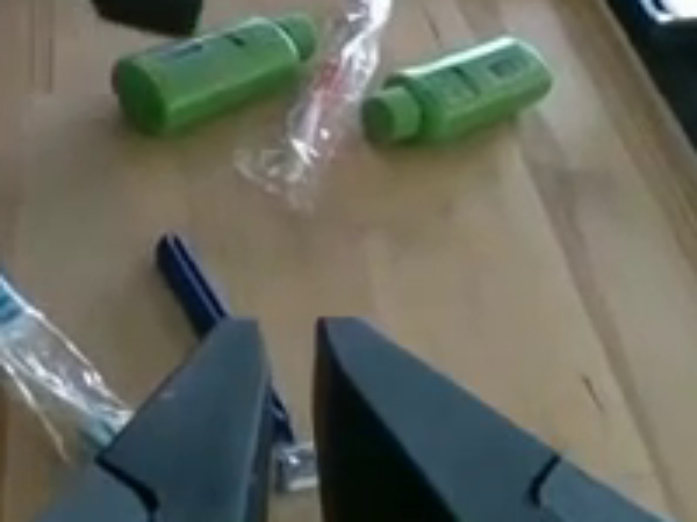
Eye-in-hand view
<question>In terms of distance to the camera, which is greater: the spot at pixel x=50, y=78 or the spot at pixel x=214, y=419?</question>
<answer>the spot at pixel x=50, y=78</answer>
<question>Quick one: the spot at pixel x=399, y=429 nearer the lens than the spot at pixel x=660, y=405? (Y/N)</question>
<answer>Y</answer>
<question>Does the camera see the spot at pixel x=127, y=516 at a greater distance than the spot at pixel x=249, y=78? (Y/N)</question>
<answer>N</answer>
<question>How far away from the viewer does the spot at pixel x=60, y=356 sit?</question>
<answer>37.1 cm</answer>
